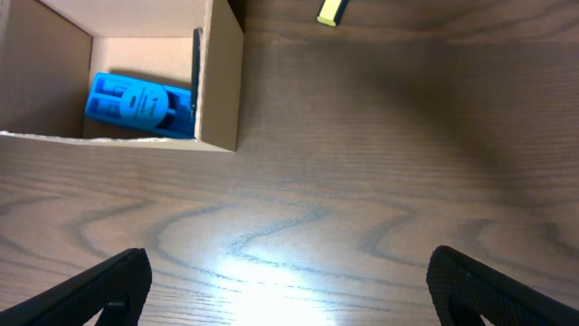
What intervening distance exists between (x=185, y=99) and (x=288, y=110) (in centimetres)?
10.9

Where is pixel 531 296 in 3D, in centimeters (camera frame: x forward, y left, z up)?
(6.3, -5.3, -2.9)

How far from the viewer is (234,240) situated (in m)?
0.315

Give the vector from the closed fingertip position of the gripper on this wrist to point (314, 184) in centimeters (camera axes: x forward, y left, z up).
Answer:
(21.5, -2.9, 1.1)

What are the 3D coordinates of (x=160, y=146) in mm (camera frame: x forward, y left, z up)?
(284, 122, 15)

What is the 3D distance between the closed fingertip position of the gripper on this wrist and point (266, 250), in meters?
0.225

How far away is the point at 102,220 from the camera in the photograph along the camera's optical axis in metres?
0.333

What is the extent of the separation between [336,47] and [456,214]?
0.212m

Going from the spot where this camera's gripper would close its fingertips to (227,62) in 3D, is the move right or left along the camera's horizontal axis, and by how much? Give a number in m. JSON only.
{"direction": "left", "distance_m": 0.056}

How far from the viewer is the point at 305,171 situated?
312 mm

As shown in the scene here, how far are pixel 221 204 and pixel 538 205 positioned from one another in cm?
32.0

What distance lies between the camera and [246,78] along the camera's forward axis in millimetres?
326

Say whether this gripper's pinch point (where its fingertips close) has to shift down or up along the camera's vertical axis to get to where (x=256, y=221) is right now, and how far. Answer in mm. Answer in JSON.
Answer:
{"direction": "down", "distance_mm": 29}

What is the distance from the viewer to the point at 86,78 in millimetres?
343

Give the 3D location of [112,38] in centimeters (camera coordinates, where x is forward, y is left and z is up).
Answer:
(34.6, 20.7, 14.7)

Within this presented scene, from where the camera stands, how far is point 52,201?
0.342 metres

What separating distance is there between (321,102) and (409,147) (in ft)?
0.334

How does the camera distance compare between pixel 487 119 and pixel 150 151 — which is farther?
pixel 150 151

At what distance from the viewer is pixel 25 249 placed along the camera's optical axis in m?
0.341

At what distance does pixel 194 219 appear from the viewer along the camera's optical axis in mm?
321

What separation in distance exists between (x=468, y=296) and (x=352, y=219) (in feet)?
0.766

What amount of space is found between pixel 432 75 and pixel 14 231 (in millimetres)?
507

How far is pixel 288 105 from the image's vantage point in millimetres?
318

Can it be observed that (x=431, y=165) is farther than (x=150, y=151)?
No
